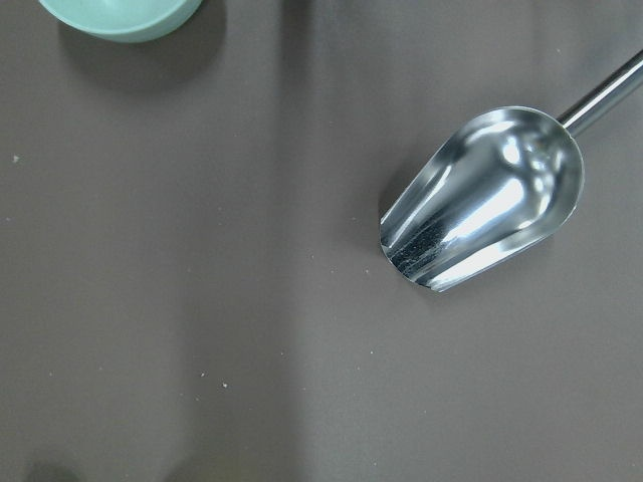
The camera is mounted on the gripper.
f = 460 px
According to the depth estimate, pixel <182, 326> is 14.3 inches from the camera.
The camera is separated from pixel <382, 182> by 14.1 inches.
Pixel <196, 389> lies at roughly 14.2 inches from the camera.
